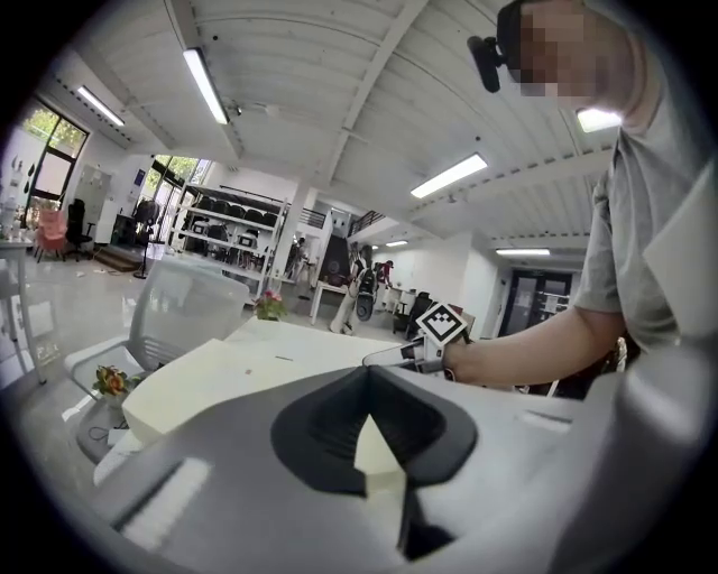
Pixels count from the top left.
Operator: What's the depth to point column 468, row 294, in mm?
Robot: Close to 3622 millimeters.
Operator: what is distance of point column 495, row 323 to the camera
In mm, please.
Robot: Maybe 4201 millimeters.
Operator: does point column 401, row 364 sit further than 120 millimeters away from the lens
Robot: yes
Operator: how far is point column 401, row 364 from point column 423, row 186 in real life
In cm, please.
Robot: That's roughly 245.1 centimeters.
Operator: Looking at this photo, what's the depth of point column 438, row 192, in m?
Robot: Its depth is about 2.725 meters.
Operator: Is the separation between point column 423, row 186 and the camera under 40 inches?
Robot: no
